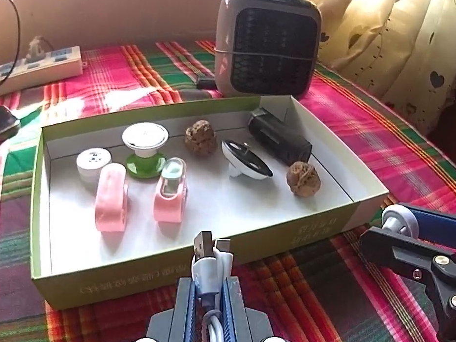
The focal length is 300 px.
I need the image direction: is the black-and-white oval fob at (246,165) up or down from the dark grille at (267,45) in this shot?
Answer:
down
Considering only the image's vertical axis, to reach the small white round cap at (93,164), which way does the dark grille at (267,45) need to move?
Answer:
down
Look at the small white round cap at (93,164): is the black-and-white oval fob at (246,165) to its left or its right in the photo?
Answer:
right
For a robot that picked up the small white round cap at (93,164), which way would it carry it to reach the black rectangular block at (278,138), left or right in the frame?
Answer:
right
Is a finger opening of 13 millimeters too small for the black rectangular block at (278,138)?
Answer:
Yes.
